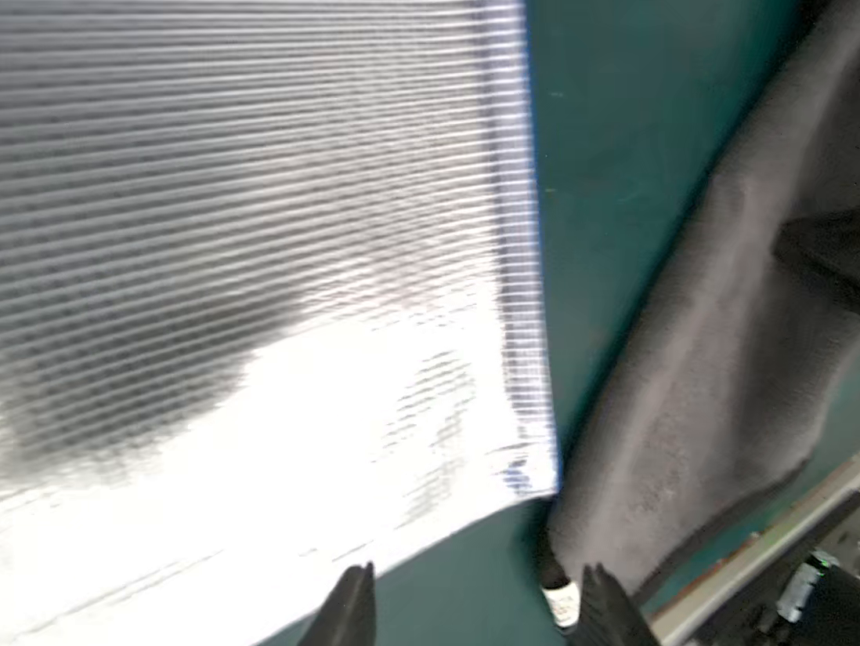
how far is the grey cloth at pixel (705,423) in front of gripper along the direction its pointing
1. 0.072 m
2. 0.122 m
2.
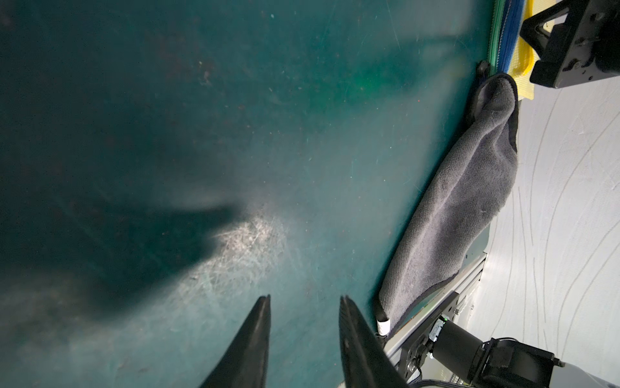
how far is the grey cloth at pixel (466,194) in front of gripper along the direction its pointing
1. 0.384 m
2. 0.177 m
2.
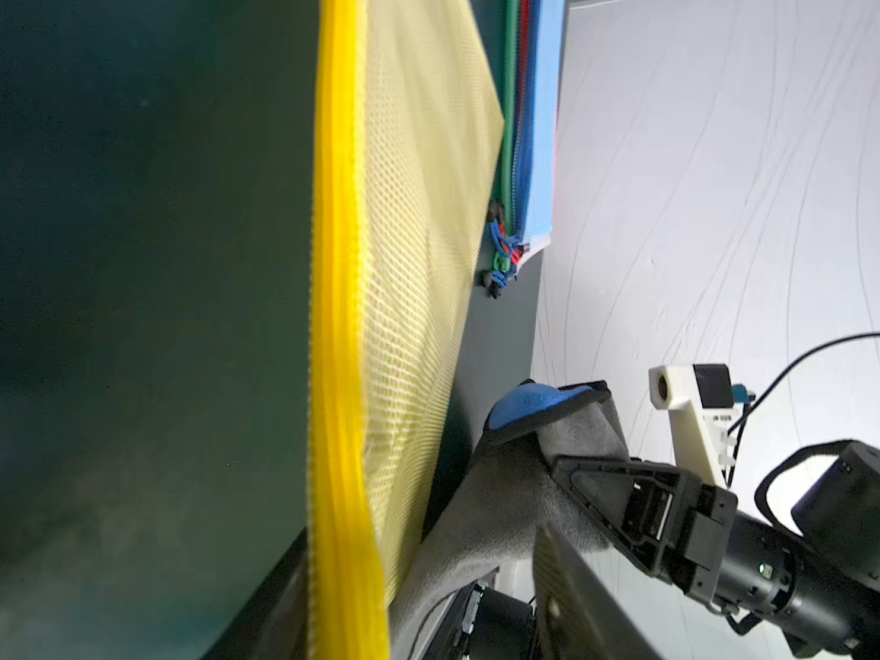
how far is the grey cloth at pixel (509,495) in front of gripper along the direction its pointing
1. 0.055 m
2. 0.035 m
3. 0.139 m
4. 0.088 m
3.
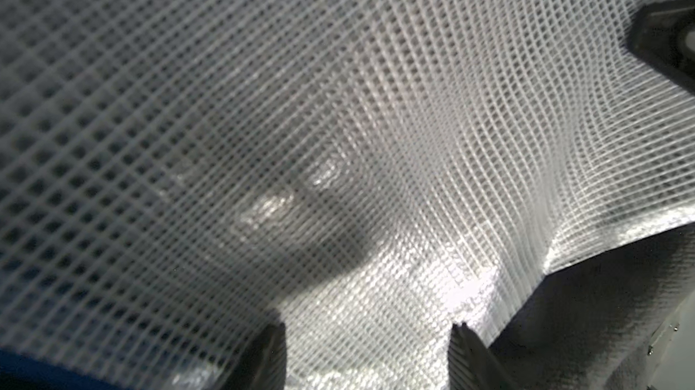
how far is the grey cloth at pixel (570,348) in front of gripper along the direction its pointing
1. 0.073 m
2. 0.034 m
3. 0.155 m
2.
